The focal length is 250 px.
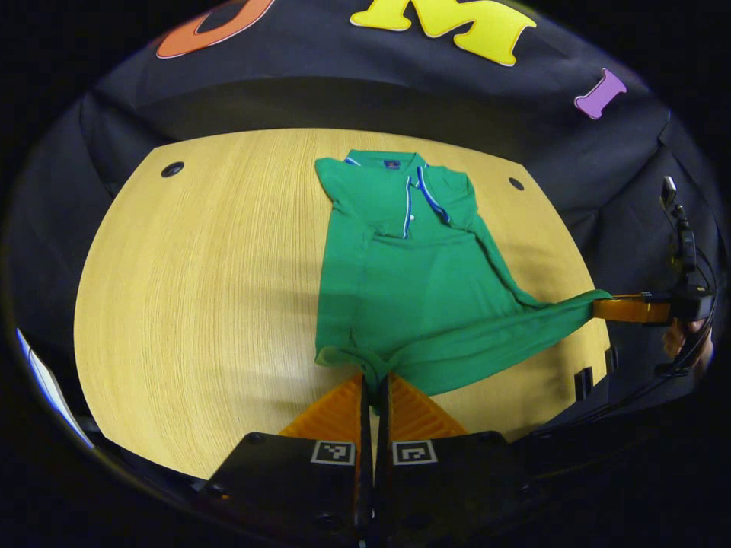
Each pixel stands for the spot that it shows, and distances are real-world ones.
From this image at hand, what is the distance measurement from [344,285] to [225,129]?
51.6 centimetres

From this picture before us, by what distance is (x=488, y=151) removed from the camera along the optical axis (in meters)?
0.561

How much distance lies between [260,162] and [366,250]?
1.002 ft

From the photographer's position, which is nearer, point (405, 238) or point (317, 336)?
point (317, 336)

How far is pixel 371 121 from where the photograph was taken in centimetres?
46.8

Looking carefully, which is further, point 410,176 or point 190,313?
point 410,176

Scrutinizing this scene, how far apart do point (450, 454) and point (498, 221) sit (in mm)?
484

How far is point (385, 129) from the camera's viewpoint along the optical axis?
49.6 centimetres

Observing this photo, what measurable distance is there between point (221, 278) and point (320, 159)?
1.008 ft

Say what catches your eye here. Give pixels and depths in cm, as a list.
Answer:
- green shirt (410, 281): 32.3 cm
- collar (410, 160): 46.5 cm
- wooden table (197, 305): 25.6 cm

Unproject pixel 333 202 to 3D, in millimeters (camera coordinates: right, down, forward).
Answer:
(-53, -131, 376)

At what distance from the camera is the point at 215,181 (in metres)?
0.362

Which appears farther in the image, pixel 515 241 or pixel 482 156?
pixel 482 156

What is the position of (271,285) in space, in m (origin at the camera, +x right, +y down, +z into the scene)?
(-0.119, 0.017, 0.290)

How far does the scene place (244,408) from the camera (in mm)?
213

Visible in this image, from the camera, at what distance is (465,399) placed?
0.848ft

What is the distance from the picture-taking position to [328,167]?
0.409 meters

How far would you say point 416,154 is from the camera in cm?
47.0
